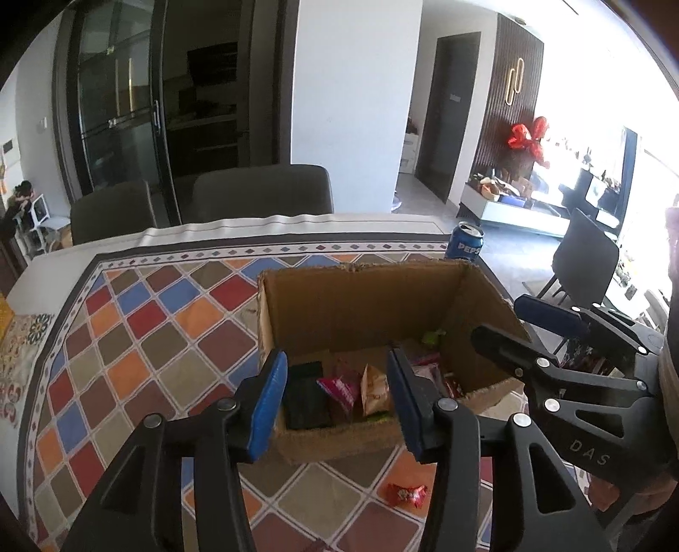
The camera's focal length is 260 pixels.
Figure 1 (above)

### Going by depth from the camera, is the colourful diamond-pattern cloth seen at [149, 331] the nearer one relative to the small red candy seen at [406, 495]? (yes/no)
No.

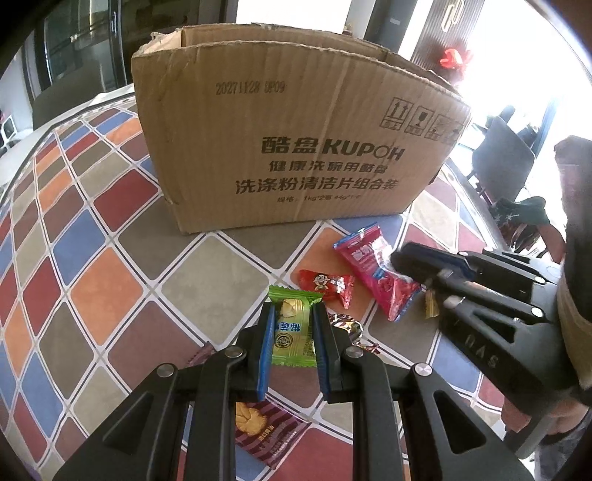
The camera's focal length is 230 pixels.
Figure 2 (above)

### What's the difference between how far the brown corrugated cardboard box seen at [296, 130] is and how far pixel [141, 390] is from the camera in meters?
About 0.062 m.

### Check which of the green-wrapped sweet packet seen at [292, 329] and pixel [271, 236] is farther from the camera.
Pixel [271, 236].

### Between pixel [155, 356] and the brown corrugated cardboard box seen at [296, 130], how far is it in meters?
About 0.177 m.

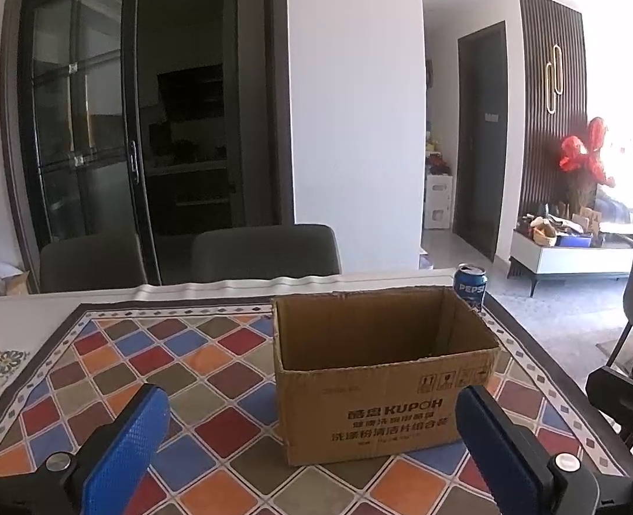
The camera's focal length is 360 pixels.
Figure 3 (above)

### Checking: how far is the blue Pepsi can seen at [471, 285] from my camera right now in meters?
About 0.598 m.

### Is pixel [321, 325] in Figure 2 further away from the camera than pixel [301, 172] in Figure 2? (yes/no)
No.

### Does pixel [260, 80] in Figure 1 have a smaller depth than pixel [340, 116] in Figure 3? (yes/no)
Yes.

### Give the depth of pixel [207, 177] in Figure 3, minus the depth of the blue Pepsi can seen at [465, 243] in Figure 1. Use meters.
2.894 m.

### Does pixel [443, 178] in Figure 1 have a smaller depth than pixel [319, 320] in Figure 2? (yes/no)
No.

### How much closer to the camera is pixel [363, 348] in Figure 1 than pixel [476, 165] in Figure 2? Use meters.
0.652 m.

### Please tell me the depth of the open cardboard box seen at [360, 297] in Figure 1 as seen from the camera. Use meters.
About 0.272 m.

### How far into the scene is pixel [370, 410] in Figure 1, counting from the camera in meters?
About 0.250 m.

